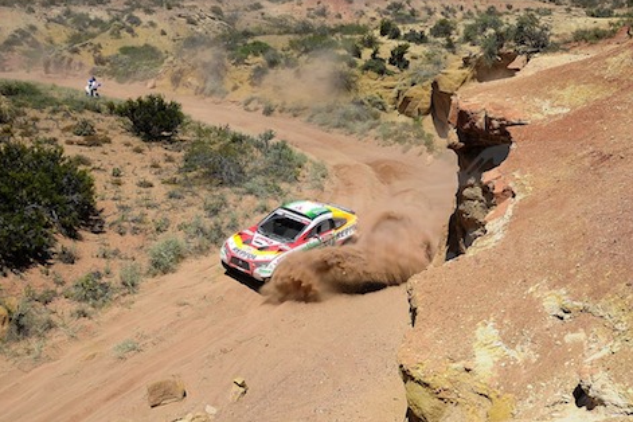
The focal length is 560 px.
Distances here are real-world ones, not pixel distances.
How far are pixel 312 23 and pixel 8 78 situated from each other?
95.6ft

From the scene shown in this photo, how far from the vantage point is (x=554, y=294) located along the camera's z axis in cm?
525

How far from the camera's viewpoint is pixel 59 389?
10.0 metres

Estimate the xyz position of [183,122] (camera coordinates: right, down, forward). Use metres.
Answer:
(-5.90, -3.90, 25.84)

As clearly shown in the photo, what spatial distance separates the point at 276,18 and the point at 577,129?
179 feet

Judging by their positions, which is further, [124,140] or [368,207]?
[124,140]

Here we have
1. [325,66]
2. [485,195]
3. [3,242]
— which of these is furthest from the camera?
[325,66]

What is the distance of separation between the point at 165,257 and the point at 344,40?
25.6 meters

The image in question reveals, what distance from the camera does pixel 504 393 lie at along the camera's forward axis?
14.9 feet

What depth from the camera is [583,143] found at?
7.80 meters

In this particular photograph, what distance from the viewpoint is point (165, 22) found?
4988cm

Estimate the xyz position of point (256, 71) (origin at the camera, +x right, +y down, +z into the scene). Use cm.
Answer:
(-356, -834, 3465)

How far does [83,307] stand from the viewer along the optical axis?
12.5 m

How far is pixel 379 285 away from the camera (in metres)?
12.8

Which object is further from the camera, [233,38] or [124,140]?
[233,38]

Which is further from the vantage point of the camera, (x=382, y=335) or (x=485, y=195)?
(x=382, y=335)

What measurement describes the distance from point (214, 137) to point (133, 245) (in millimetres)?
10238

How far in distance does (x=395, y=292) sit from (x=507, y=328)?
7.43 m

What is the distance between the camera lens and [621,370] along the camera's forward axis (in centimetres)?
412

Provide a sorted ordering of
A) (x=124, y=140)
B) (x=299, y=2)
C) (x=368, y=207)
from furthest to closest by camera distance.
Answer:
1. (x=299, y=2)
2. (x=124, y=140)
3. (x=368, y=207)

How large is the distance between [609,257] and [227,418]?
642 centimetres

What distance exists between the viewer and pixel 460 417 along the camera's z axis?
179 inches

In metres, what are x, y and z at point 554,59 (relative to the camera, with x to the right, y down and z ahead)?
(5.75, -3.63, 13.33)
